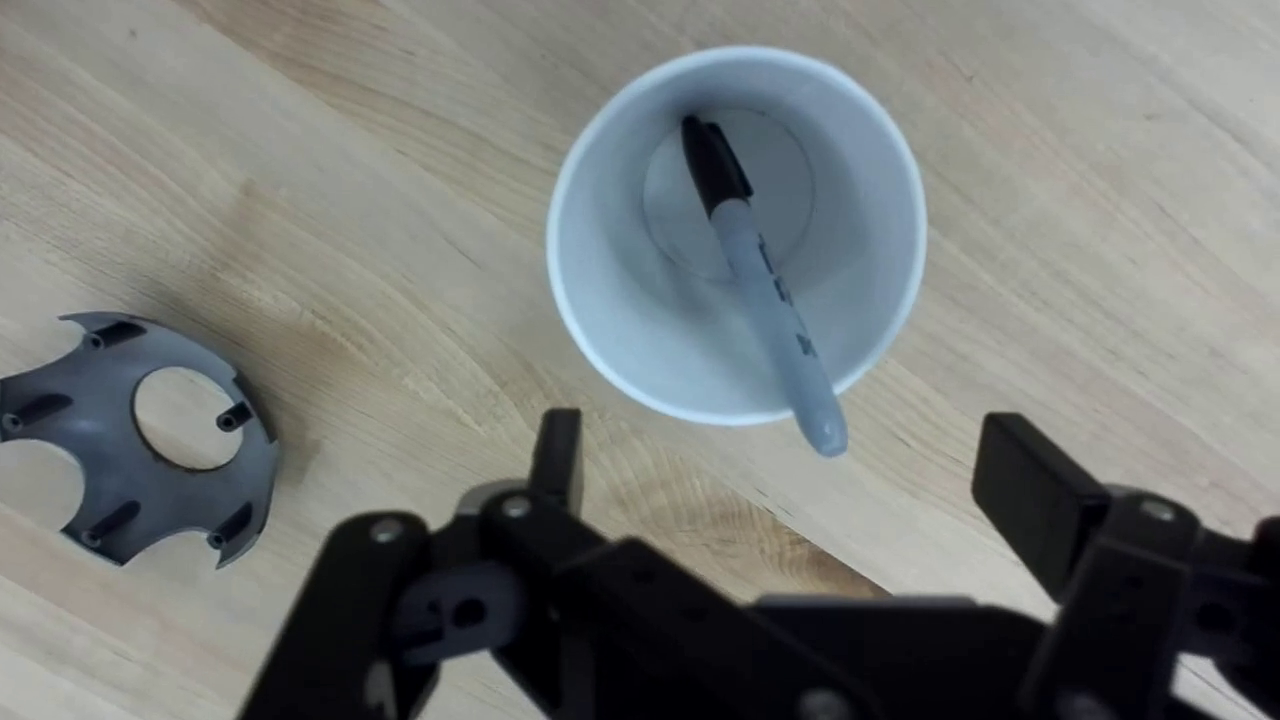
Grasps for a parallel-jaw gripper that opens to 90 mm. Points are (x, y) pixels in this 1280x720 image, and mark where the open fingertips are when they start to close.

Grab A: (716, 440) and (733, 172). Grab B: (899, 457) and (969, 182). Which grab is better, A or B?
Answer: A

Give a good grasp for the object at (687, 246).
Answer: [[556, 343], [902, 346]]

